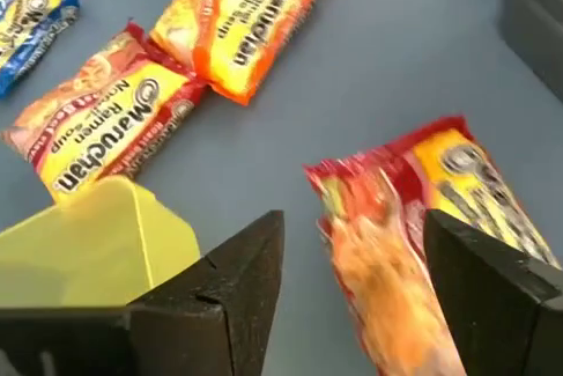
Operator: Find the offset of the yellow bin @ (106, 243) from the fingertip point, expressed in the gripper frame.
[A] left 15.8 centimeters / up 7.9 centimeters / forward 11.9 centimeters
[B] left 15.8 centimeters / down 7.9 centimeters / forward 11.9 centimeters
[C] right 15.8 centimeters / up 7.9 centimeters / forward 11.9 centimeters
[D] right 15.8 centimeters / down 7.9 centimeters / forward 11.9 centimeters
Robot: [B]
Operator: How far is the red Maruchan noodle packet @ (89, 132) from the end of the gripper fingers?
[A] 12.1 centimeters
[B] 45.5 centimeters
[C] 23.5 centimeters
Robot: [C]
